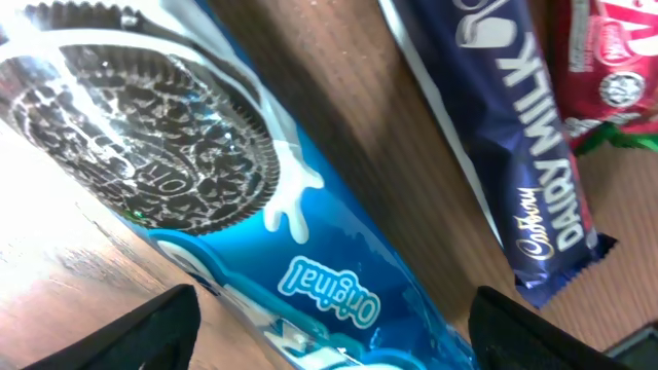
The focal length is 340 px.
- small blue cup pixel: not in the image
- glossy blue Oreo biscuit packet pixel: x=307, y=256
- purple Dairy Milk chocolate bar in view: true
